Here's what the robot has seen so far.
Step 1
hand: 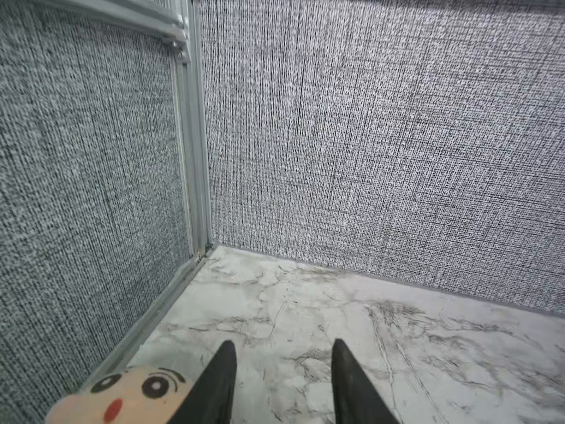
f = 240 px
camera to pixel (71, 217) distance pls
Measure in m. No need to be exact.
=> Roughly 0.29 m from the viewpoint.
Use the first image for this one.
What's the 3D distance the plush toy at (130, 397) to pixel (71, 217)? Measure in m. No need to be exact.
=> Straight line: 0.21 m.
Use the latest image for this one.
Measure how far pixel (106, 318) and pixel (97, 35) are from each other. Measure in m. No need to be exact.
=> They're about 0.36 m apart.
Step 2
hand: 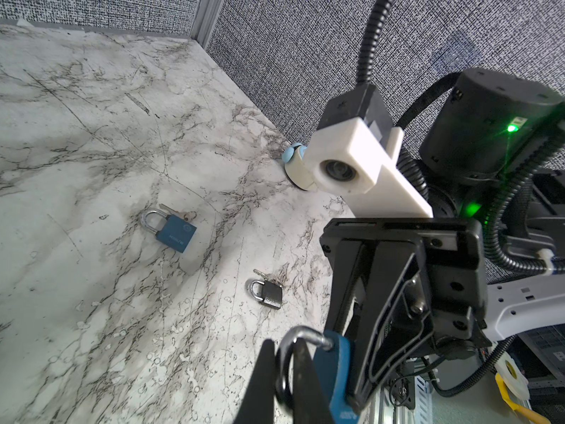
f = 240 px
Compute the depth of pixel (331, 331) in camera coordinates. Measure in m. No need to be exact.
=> That's 0.12 m.
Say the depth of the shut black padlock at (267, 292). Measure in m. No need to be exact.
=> That's 0.33 m.
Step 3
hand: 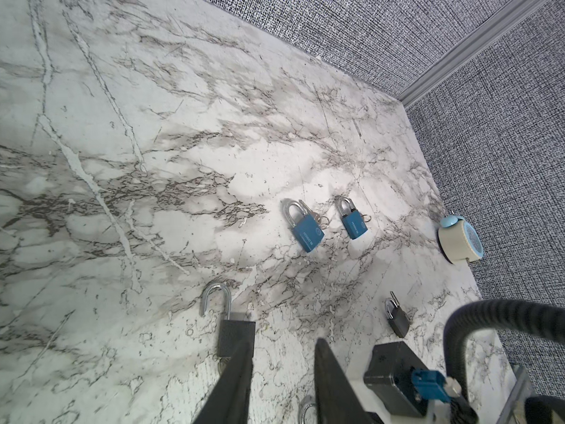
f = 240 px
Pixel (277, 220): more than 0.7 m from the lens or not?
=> No.
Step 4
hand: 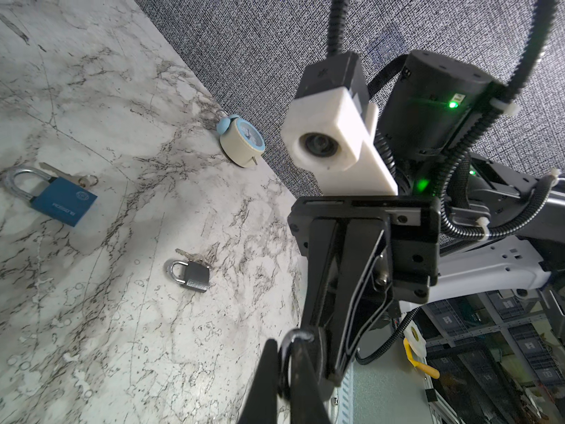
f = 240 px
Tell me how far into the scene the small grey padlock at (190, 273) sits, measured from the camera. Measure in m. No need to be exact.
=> Close to 0.29 m.
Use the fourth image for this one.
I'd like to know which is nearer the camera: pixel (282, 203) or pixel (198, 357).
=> Pixel (198, 357) is in front.
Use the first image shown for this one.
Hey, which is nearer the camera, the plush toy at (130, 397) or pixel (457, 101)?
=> The plush toy at (130, 397) sits closer.
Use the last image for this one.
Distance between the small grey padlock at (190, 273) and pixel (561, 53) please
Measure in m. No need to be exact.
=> 0.74 m or so.
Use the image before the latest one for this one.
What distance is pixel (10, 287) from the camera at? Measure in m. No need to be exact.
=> Somewhere near 0.15 m.
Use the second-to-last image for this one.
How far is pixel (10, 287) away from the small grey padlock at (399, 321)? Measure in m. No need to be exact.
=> ~0.40 m
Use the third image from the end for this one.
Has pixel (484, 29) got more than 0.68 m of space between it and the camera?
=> No.
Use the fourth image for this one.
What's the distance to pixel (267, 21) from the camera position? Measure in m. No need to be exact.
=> 0.52 m from the camera.
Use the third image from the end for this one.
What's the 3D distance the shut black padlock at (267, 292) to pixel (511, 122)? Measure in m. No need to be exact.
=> approx 0.29 m
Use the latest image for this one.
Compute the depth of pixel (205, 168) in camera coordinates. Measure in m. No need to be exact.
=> Roughly 0.41 m.
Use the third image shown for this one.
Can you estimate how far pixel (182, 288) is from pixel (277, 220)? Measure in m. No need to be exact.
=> approx 0.13 m
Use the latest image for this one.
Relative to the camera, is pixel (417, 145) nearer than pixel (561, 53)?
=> Yes.
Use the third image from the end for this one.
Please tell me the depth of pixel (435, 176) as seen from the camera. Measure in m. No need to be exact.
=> Maybe 0.19 m.
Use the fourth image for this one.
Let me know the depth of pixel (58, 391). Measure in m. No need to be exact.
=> Roughly 0.17 m from the viewpoint.
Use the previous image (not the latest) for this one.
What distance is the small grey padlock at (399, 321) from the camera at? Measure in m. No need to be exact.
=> Estimated at 0.34 m.
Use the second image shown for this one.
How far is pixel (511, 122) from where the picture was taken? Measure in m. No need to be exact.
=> Roughly 0.14 m.
